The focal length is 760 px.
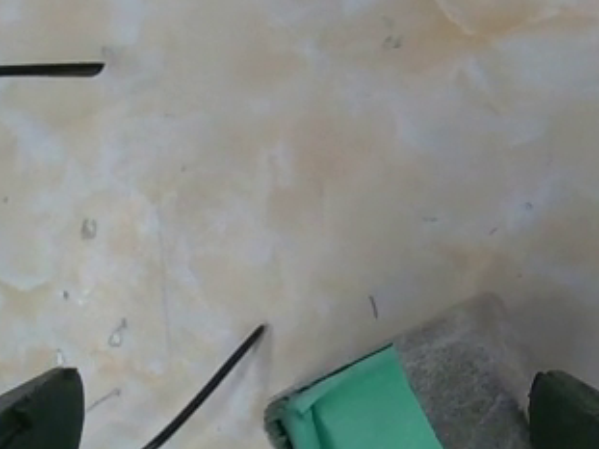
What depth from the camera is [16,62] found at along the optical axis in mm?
279

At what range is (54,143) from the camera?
0.894 feet

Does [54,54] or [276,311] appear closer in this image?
[276,311]

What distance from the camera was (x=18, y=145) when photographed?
27.7cm

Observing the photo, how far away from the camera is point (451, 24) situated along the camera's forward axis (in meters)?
0.233

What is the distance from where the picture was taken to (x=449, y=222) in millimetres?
230

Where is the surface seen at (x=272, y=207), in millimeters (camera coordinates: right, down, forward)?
(-9, -5, 247)

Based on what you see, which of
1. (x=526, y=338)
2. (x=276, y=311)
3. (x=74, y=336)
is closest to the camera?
(x=526, y=338)

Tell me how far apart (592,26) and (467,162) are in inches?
2.09

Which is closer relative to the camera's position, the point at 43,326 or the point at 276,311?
the point at 276,311

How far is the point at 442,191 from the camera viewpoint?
23.1 centimetres

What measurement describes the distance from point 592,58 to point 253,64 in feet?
0.345

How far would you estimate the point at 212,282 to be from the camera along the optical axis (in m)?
0.253

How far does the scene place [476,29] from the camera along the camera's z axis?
23.1 centimetres

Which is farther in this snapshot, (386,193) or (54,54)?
(54,54)

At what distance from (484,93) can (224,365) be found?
0.120 meters

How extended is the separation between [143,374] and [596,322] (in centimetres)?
14.9

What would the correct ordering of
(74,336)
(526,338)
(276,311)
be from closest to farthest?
(526,338) → (276,311) → (74,336)

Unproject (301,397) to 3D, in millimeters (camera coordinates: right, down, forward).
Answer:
(1, 55, 236)

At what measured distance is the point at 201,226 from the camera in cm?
25.5

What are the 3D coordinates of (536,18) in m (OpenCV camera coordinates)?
(0.070, -0.061, 0.225)

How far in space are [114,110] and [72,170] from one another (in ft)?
0.086

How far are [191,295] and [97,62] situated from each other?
8.8 centimetres
